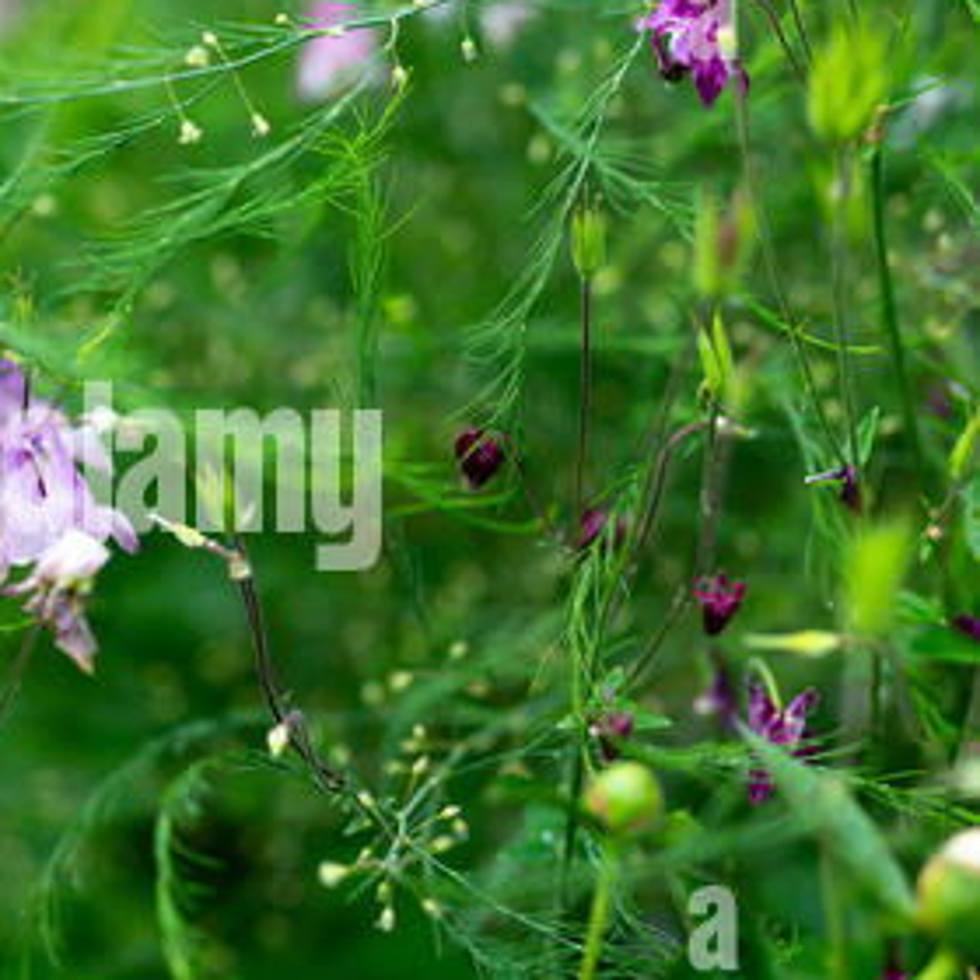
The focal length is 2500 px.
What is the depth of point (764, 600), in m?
0.70
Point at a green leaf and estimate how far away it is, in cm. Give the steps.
Position in the image: (838, 827)
Endpoints: (754, 733), (911, 918)
Apparent size = √((911 − 754)² + (918 − 733)²) = 243 px
Physical size ≈ 4.3 cm
Depth = focal length × physical size / apparent size = 2500 × 4.3 / 243 = 44.2 cm
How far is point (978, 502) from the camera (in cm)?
51.7
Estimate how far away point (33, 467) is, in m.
0.53
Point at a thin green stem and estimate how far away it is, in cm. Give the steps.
Position in the image: (894, 316)
Endpoints: (876, 145), (922, 491)
Apparent size = √((922 − 876)² + (491 − 145)²) = 349 px
Physical size ≈ 6.8 cm
Depth = focal length × physical size / apparent size = 2500 × 6.8 / 349 = 48.7 cm
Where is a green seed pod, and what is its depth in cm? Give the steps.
Position in the image: (848, 85)
Endpoints: (831, 141), (862, 29)
Apparent size = √((862 − 831)² + (141 − 29)²) = 116 px
Physical size ≈ 2.0 cm
Depth = focal length × physical size / apparent size = 2500 × 2.0 / 116 = 43.1 cm
